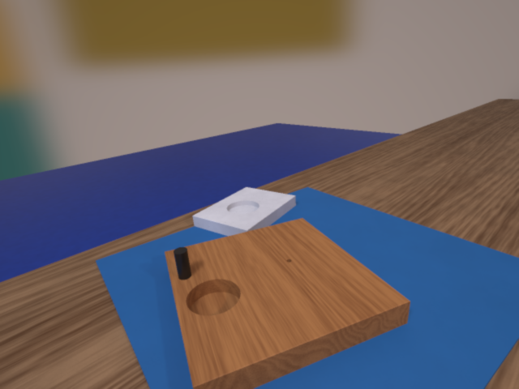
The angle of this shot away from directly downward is 69 degrees.
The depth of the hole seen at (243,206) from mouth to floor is 0.3 inches.
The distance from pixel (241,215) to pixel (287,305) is 6.6 inches.
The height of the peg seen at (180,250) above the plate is 1.0 inches.
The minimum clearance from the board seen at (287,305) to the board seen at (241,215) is 0.5 inches.
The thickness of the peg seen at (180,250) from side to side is 0.4 inches.
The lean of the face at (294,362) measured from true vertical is 0 degrees.
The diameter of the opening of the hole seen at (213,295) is 1.6 inches.
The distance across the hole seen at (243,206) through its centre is 1.7 inches.
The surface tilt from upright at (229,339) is 90 degrees.
